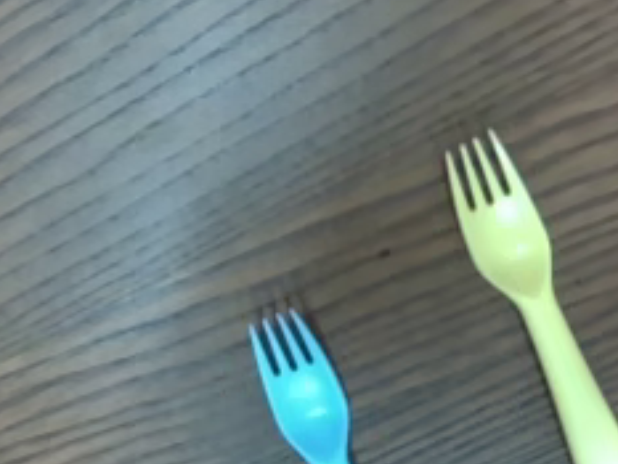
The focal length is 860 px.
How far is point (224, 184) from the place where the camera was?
294 millimetres

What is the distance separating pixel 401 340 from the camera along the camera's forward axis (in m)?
0.303

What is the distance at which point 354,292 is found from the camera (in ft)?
0.984

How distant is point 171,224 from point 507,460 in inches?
5.65

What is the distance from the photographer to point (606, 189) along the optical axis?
29.8cm

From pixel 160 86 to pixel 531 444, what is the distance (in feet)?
0.585

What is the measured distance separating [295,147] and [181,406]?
0.328 feet

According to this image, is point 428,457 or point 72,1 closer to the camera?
point 72,1

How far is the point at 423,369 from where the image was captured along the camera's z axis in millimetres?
304

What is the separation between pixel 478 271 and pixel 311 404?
0.237 ft

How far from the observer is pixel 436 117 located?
29.3 cm

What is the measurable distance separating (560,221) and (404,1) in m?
0.090

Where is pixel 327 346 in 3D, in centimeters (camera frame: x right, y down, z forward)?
(0.6, 4.0, 30.2)

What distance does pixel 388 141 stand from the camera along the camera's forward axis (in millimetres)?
294

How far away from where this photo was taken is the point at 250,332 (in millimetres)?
299

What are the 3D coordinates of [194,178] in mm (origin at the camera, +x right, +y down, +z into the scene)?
(-40, -18, 293)

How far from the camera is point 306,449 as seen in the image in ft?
0.971

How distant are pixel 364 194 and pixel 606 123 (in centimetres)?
8.2

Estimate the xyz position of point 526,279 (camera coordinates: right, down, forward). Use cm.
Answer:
(7.1, 1.6, 29.3)
